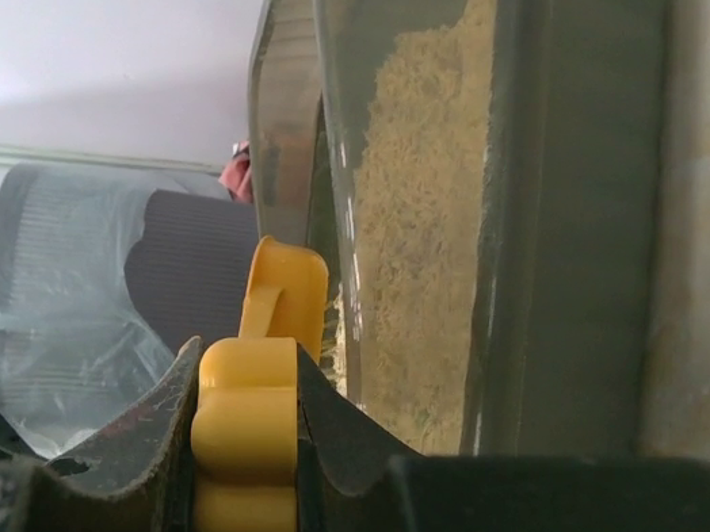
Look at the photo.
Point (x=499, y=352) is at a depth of 15.2 centimetres.
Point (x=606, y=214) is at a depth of 17.4 centimetres.
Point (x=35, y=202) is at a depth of 44.0 centimetres.
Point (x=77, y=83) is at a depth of 79.3 centimetres.
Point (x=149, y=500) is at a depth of 6.5 centimetres.
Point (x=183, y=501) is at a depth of 9.1 centimetres.
